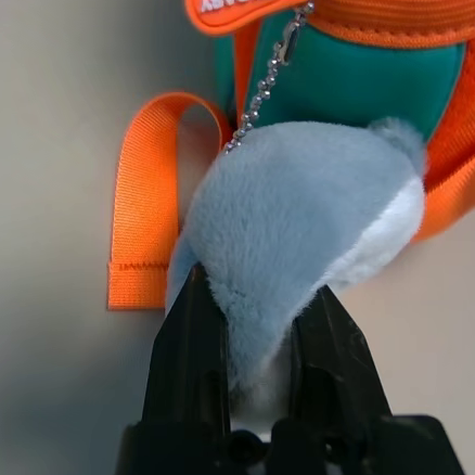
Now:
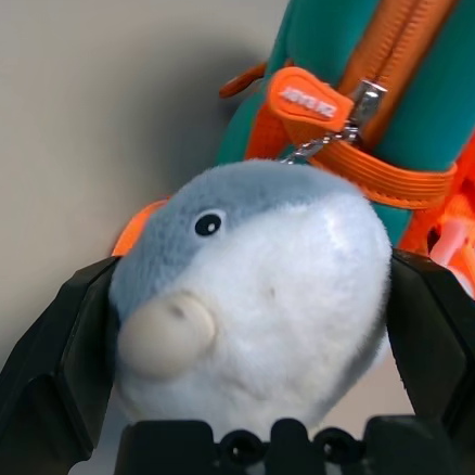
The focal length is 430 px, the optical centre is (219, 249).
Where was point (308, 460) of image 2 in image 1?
on the gripper
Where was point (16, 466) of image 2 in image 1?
on the gripper
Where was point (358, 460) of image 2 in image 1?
on the gripper
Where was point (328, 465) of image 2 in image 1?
on the gripper
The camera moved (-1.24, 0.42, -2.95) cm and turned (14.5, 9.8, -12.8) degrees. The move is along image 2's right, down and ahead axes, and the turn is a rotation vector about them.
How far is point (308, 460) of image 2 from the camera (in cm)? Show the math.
In image 1: it moves with the camera, so can't triangulate
Depth by eye ≈ 6.0 cm
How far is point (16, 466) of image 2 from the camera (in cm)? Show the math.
In image 1: it moves with the camera, so can't triangulate
Depth by eye ≈ 7.0 cm
